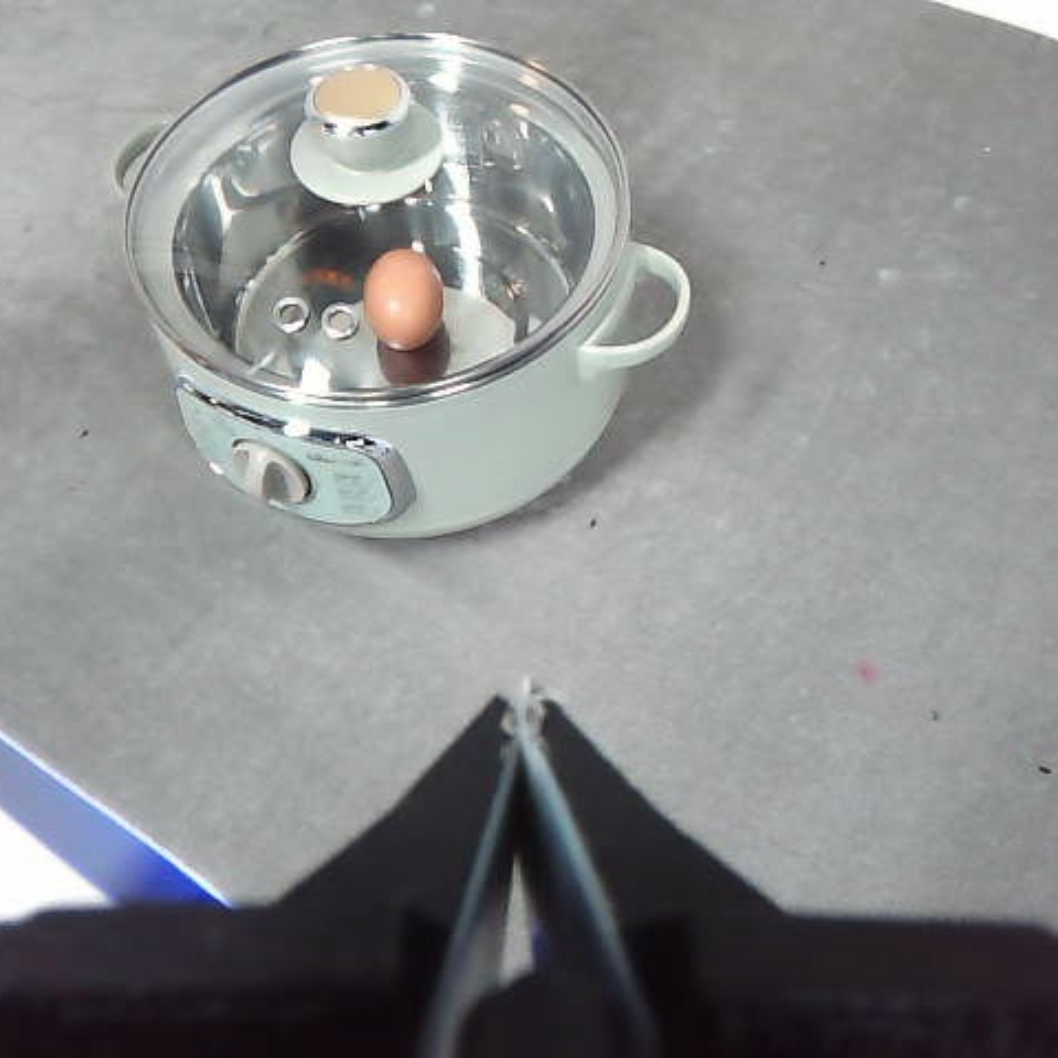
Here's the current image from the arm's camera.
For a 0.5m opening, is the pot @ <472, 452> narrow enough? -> Yes.
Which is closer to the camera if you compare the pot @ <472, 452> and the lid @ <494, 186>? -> The pot.
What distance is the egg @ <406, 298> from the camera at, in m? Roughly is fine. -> 0.50m.
